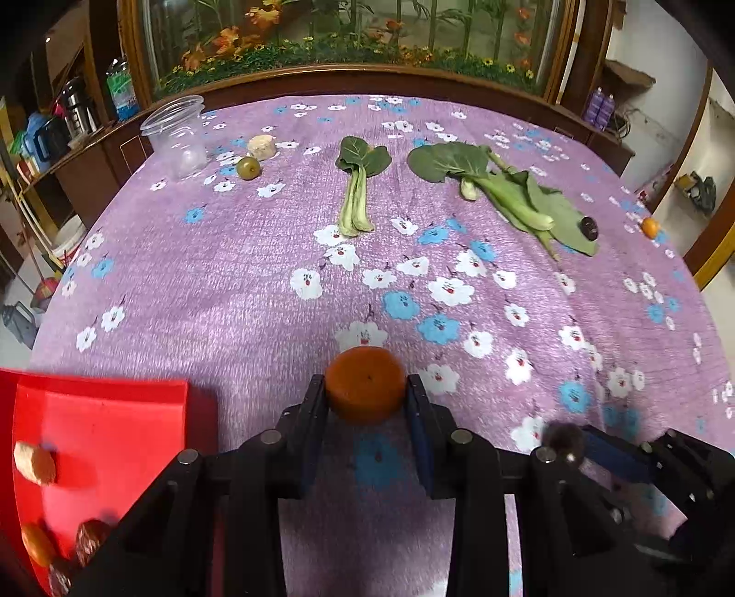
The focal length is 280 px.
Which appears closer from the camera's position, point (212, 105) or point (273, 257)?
point (273, 257)

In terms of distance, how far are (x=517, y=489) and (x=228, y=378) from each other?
137 mm

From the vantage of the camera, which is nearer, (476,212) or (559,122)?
(476,212)

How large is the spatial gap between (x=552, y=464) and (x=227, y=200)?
27.4cm

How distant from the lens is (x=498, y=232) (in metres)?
0.203

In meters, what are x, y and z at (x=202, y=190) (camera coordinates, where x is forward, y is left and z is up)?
(0.227, 0.162, 0.117)

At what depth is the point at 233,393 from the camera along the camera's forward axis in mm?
129

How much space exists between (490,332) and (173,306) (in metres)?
0.199

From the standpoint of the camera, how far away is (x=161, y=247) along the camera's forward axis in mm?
185

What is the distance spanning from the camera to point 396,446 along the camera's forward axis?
4.74 inches

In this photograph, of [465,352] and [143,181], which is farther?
[143,181]

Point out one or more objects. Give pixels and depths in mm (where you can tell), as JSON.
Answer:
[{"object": "purple floral tablecloth", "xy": [230, 276], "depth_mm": 169}, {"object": "clear plastic cup", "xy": [177, 136]}, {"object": "red tray", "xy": [101, 413]}, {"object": "orange mandarin", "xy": [366, 385], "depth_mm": 103}]

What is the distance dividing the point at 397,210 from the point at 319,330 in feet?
0.385

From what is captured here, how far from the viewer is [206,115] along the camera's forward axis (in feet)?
1.168

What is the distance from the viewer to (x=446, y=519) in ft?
0.329

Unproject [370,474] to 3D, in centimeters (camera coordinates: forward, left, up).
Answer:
(11.3, -0.2, -7.5)

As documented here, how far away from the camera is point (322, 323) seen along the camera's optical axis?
0.500ft

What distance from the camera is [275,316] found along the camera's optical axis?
153 mm
